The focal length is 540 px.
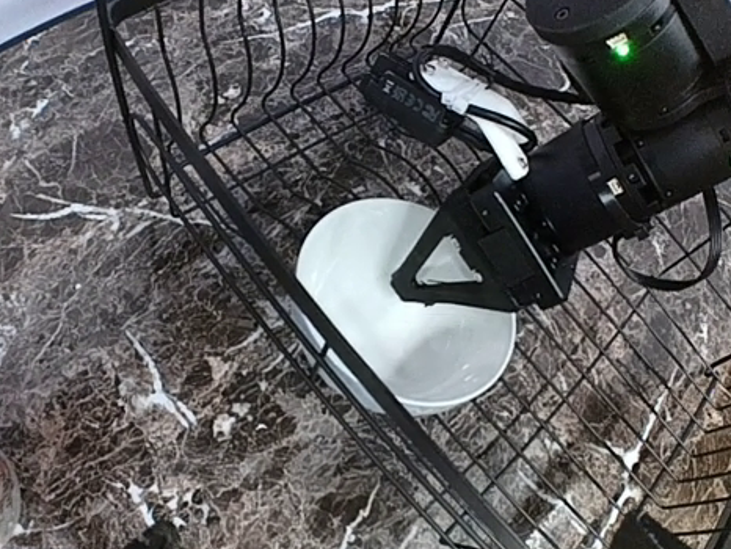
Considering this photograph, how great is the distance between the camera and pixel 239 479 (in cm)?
29.0

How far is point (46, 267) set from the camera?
0.310 m

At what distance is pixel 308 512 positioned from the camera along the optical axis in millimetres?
291

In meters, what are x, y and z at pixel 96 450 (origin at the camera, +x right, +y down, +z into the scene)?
(-0.156, 0.102, 0.274)

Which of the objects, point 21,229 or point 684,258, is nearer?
point 21,229

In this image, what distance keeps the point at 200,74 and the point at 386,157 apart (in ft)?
0.553

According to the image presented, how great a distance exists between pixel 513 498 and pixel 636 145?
0.235 metres

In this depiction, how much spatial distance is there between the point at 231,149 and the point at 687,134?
0.304 meters

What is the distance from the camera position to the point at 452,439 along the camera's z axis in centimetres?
33.1

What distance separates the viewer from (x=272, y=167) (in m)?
0.384

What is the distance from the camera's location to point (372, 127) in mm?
425

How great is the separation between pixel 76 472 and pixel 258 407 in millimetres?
118

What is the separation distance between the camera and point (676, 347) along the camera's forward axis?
1.341 feet

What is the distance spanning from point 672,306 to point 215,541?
41.0 cm

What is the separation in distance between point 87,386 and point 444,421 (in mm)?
223

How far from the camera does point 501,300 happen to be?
0.839 feet

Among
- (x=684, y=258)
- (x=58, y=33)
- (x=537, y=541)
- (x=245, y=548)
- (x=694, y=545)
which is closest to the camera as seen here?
(x=245, y=548)

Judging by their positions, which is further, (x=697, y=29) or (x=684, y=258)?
(x=684, y=258)

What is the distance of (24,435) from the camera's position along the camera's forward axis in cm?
26.5

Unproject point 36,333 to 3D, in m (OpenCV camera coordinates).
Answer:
(-0.205, 0.037, 0.291)

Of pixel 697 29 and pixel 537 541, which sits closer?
pixel 697 29

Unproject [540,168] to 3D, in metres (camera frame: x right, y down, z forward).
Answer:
(0.081, -0.049, 0.238)

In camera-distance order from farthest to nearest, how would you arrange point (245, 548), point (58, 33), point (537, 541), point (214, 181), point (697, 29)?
point (58, 33), point (537, 541), point (245, 548), point (214, 181), point (697, 29)
